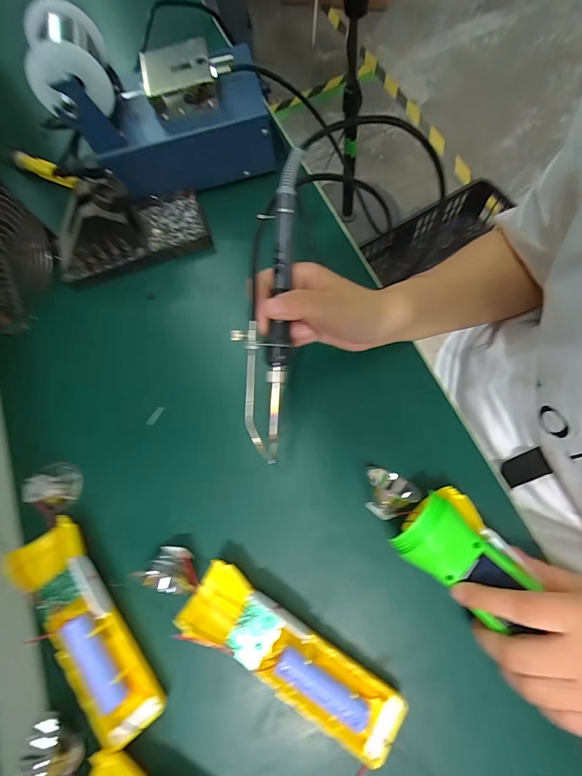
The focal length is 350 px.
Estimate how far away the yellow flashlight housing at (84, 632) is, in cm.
27.0
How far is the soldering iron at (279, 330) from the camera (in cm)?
25.2
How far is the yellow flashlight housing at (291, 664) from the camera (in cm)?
25.3
